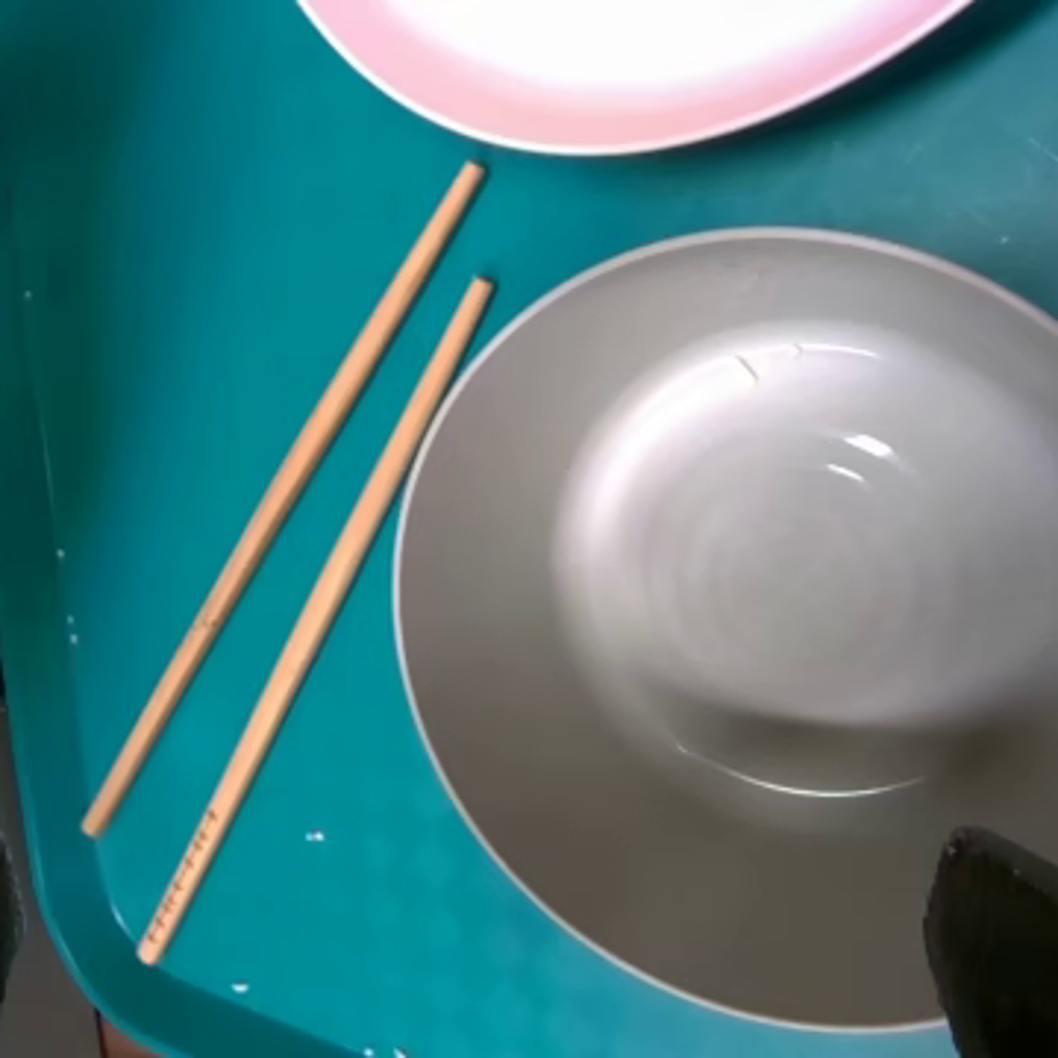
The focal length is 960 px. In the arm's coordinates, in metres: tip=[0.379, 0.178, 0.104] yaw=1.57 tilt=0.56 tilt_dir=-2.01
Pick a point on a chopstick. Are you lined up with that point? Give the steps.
Chopstick: at (368, 348)
Going straight down, the gripper lands at: (739, 613)
Offset right in the picture ≈ -0.089 m
Offset up in the picture ≈ 0.049 m
Picture right, in the arm's axes = (cos(yaw), sin(yaw)) = (cos(1.57), sin(1.57)) = (0.001, 1.000)
Picture up, in the arm's axes = (-sin(yaw), cos(yaw)) = (-1.000, 0.001)
Move = offset right × picture right + offset up × picture up = -0.089 × (0.001, 1.000) + 0.049 × (-1.000, 0.001) = (-0.049, -0.089) m
Goal = tip + move = (0.379, 0.178) + (-0.049, -0.089) = (0.330, 0.089) m
Length of the move = √((-0.049)² + (-0.089)²) = 0.102 m
Lined up (within 0.02 m)? 0.102 ≥ 0.02, so no
